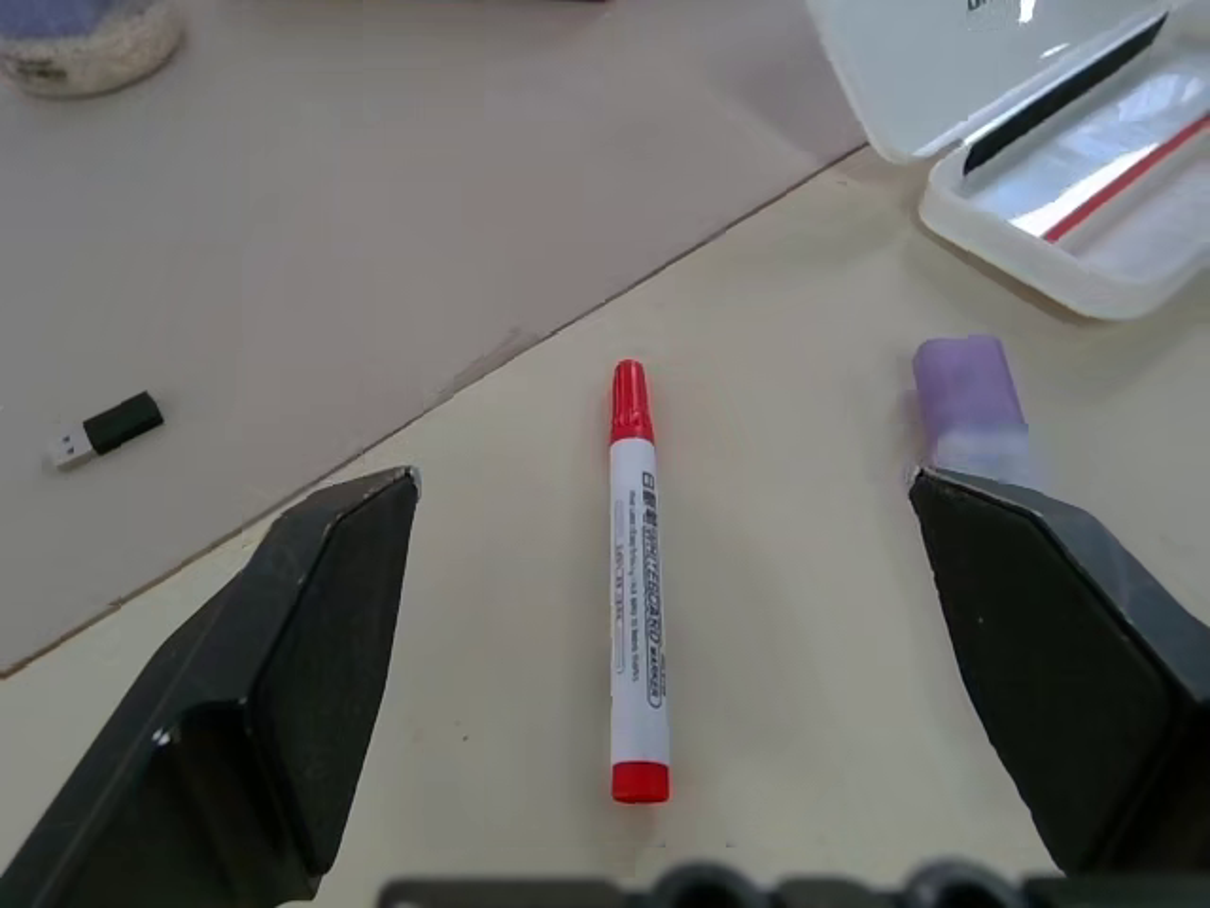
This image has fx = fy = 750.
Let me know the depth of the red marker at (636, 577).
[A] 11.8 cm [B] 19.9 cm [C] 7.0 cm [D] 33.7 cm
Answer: [B]
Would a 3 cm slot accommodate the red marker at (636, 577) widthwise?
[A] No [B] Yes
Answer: [B]
